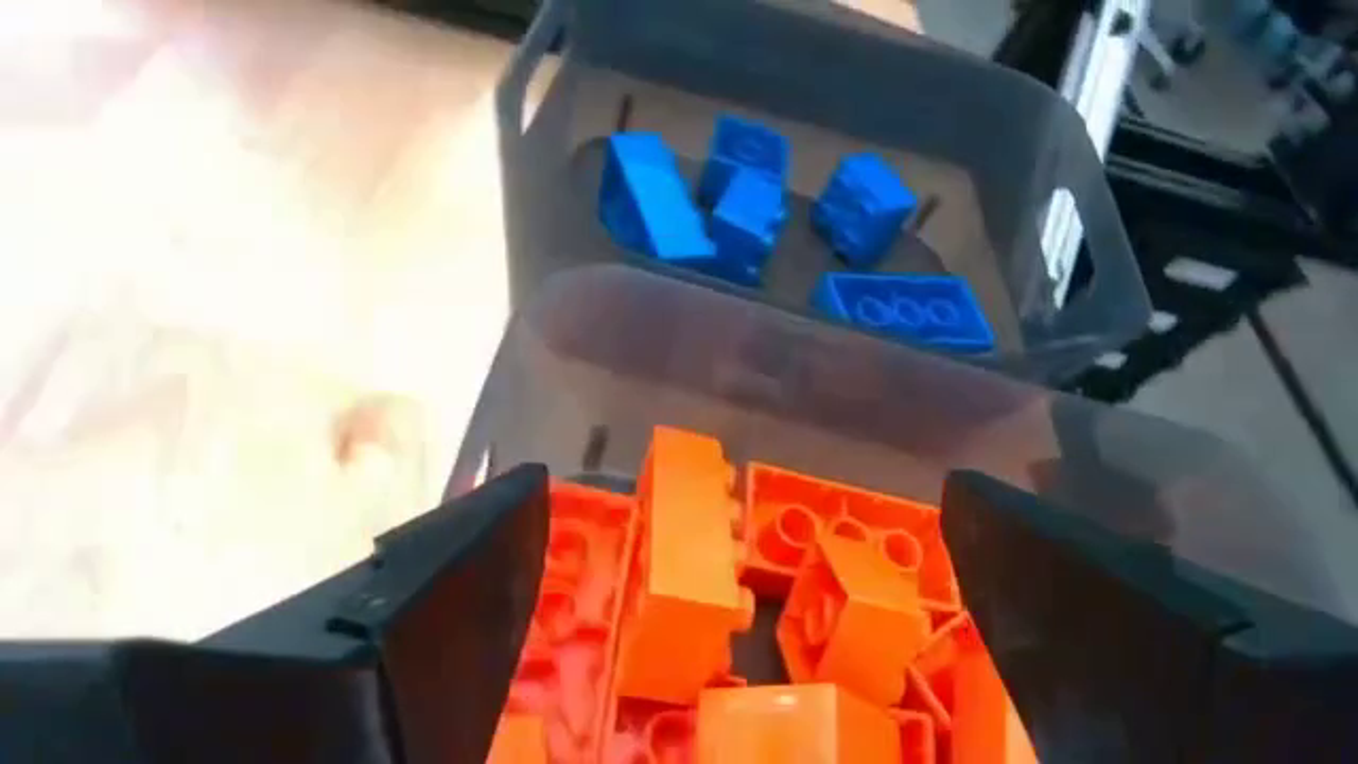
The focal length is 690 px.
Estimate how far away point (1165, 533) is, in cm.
18.8
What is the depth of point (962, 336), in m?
0.256
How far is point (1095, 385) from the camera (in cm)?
50.2
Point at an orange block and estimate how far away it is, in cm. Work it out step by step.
Location: (856, 618)
Endpoints: (791, 595), (921, 646)
Size in the image = sqrt((921 - 791)^2 + (646 - 595)^2) = 140 px
Physical size ≈ 3.2 cm
Distance from the camera = focal length * physical size / size in the image = 690 * 3.2 / 140 = 15.8 cm
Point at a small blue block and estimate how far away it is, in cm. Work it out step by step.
Location: (864, 204)
Endpoints: (836, 251), (889, 166)
Size in the image = sqrt((889 - 836)^2 + (251 - 166)^2) = 100 px
Physical size ≈ 4.1 cm
Distance from the camera = focal length * physical size / size in the image = 690 * 4.1 / 100 = 28.3 cm
